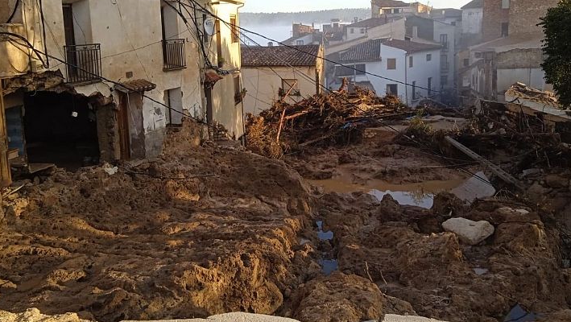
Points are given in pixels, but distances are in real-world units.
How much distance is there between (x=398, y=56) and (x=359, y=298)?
43.6 meters

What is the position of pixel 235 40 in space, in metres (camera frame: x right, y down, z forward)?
(-2.10, -5.07, 24.71)

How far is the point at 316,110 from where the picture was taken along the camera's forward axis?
26.0 meters

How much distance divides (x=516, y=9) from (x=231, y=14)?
3070 centimetres

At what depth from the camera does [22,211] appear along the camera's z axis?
35.5 ft

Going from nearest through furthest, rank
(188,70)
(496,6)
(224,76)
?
(188,70) < (224,76) < (496,6)

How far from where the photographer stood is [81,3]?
536 inches

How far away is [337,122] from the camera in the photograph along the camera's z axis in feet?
83.0

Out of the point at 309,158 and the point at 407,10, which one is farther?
the point at 407,10

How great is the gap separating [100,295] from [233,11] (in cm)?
1855

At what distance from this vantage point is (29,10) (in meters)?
11.8

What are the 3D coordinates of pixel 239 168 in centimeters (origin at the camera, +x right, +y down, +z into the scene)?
(-123, 20, 1578)

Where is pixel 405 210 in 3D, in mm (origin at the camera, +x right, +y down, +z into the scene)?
(2881, 1188, 14099)

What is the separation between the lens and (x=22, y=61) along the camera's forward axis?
1148cm

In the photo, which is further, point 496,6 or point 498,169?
point 496,6

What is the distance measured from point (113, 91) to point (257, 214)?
16.3ft

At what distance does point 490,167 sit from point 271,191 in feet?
27.2

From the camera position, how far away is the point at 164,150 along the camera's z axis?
55.5 ft

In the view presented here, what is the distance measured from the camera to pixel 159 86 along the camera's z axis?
1677cm

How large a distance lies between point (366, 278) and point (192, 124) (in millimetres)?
10163

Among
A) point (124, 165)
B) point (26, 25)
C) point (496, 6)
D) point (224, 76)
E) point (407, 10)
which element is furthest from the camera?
point (407, 10)

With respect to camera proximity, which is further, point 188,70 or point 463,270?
point 188,70

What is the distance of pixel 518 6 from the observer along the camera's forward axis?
45999mm
